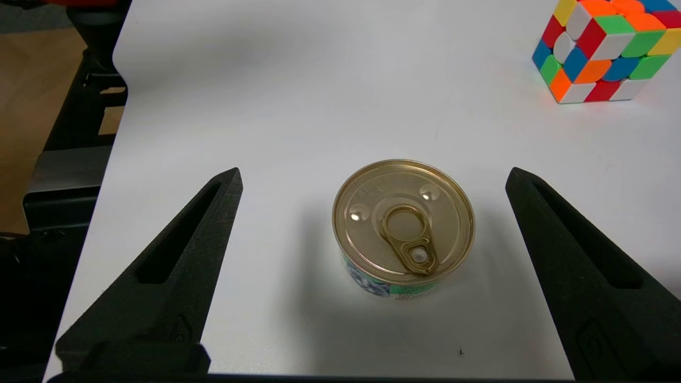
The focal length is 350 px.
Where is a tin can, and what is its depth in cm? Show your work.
Location: (403, 210)
Edges: (340, 247), (470, 205)
Span in pixels = sqrt((470 - 340)^2 + (247 - 205)^2) = 137 px
Physical span ≈ 6.8 cm
Depth = focal length * physical span / span in pixels = 350 * 6.8 / 137 = 17.4 cm
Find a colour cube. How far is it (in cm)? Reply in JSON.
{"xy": [611, 40], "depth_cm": 21.0}
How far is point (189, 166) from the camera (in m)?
0.23
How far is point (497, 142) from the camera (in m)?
0.24
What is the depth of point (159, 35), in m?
0.31
